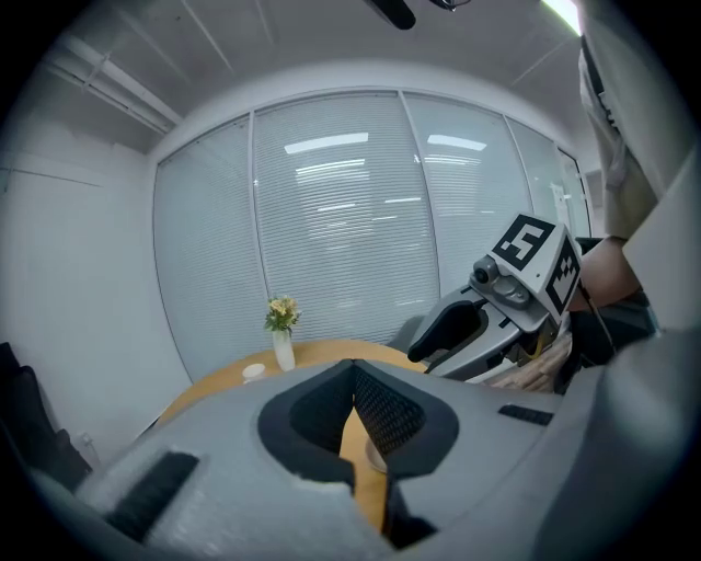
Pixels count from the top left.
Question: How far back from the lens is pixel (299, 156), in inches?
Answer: roughly 35 inches

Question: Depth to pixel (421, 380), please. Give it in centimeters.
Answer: roughly 7 centimeters

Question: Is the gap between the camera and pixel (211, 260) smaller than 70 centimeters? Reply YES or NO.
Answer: NO

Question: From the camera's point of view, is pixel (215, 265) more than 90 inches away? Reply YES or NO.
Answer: NO

